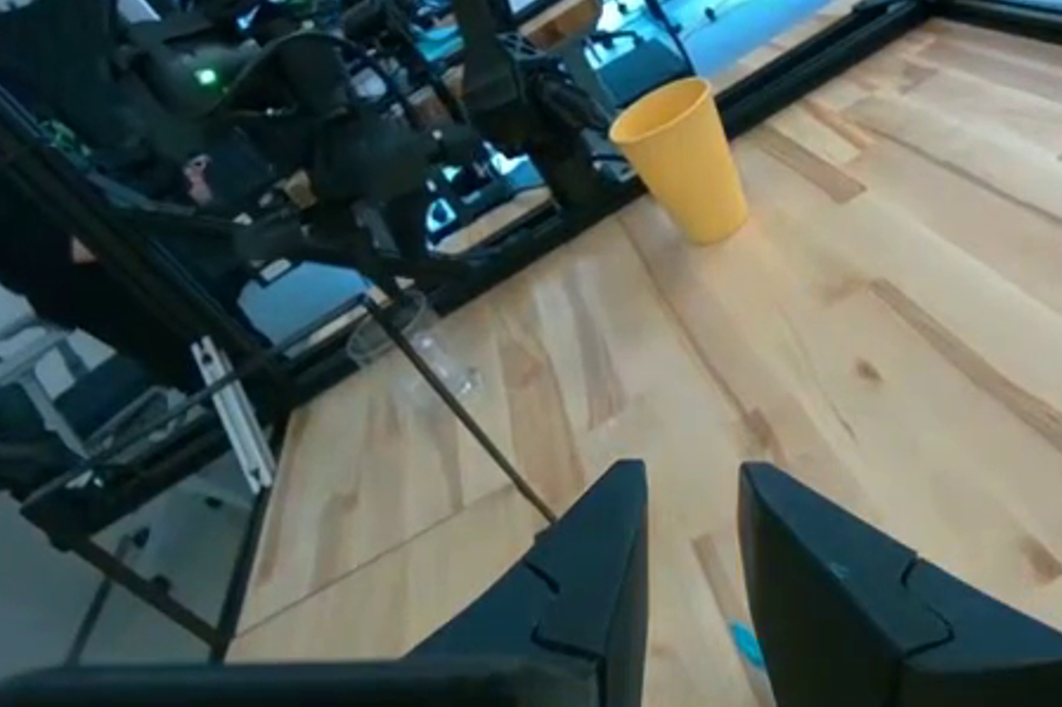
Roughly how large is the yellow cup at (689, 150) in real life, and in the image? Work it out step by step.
Actual span: about 12.3 cm
Opposite edges: (647, 95), (744, 221)
Span in pixels = sqrt((744 - 647)^2 + (221 - 95)^2) = 159 px
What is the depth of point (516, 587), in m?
0.069
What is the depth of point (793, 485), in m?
0.098
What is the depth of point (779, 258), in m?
0.550
